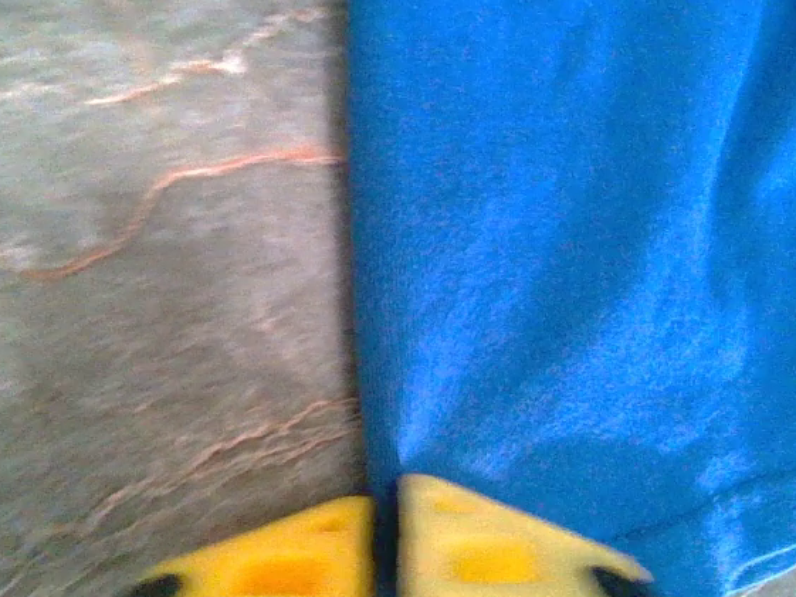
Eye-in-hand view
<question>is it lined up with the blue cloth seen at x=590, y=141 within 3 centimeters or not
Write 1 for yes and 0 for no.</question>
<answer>0</answer>
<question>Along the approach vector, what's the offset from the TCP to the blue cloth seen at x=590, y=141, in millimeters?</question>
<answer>49 millimeters from the fingertips.</answer>
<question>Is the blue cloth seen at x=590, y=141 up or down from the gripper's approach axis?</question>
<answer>Move the gripper up.</answer>
